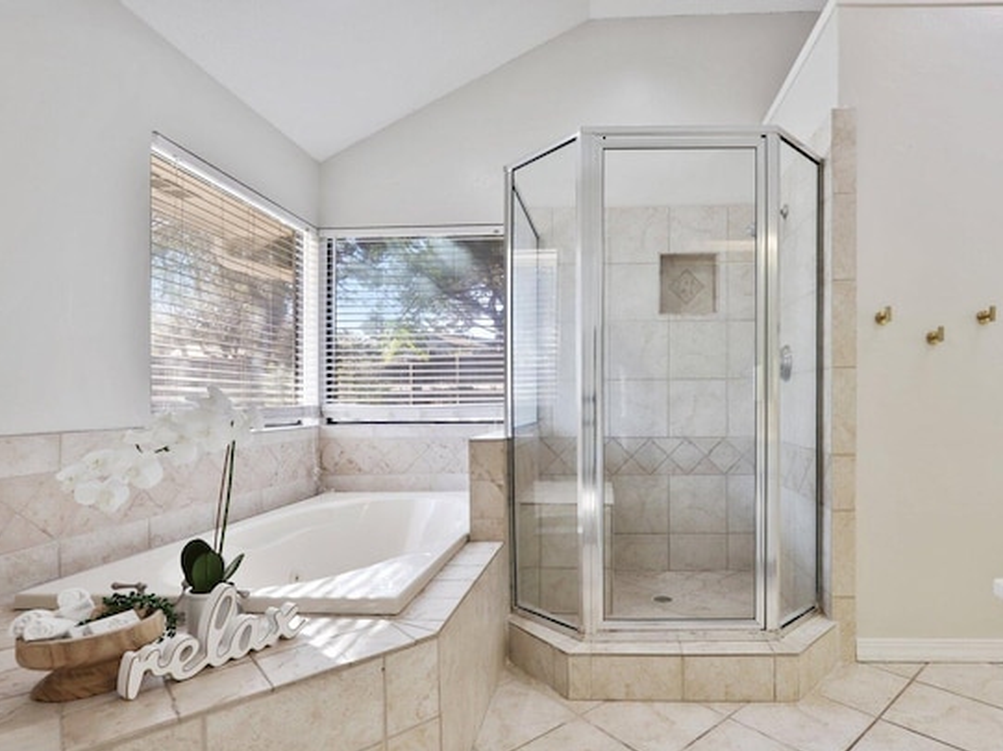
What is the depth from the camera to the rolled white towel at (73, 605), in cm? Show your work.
Edges: (56, 605), (95, 605)
Physical size across the line of sight ≈ 7.5 cm
Size in pixels = 95 - 56 = 39 px
Focal length ≈ 530 px
Distance = focal length * physical size / size in pixels = 530 * 7.5 / 39 = 101.9 cm
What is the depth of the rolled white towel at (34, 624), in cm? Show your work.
Edges: (10, 624), (53, 624)
Physical size across the line of sight ≈ 7.5 cm
Size in pixels = 53 - 10 = 43 px
Distance = focal length * physical size / size in pixels = 530 * 7.5 / 43 = 92.4 cm
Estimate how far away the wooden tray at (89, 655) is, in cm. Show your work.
Edges: (14, 658), (165, 627)
Physical size across the line of sight ≈ 27.3 cm
Size in pixels = sqrt((165 - 14)^2 + (658 - 627)^2) = 154 px
Distance = focal length * physical size / size in pixels = 530 * 27.3 / 154 = 94.0 cm
